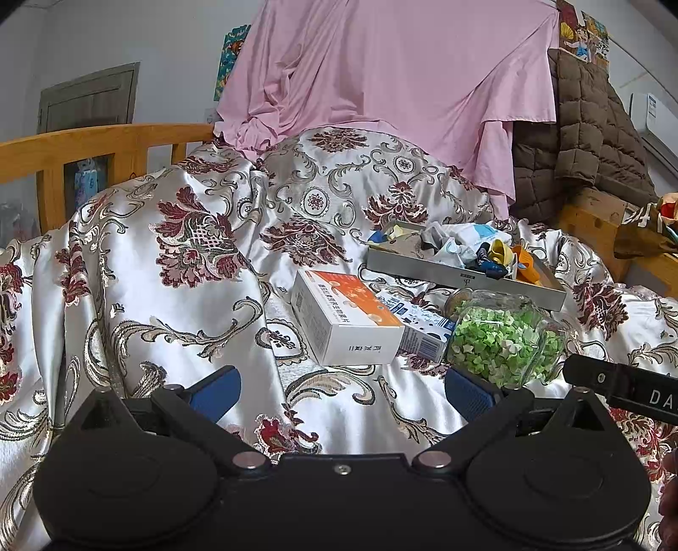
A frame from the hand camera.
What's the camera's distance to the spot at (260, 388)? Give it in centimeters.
approx. 21.3cm
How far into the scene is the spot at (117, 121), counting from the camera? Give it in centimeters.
approx. 112.4cm
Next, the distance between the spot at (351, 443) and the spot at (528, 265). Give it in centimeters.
approx. 52.0cm
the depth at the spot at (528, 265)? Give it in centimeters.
approx. 54.3cm
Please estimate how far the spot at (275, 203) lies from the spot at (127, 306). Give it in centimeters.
approx. 49.5cm
